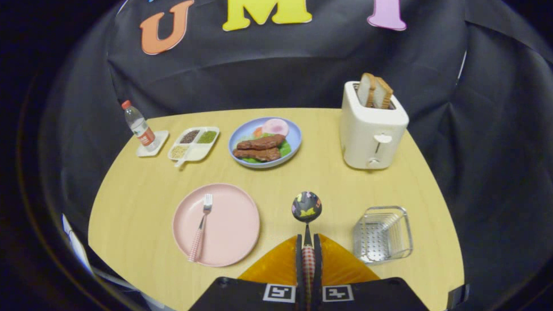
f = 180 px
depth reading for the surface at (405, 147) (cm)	45.2
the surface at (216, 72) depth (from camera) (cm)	69.2
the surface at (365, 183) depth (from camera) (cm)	38.8
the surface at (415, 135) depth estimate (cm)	78.0
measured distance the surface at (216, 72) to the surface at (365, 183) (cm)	75.0
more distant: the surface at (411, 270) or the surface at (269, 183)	surface at (269, 183)
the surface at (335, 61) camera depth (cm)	61.3
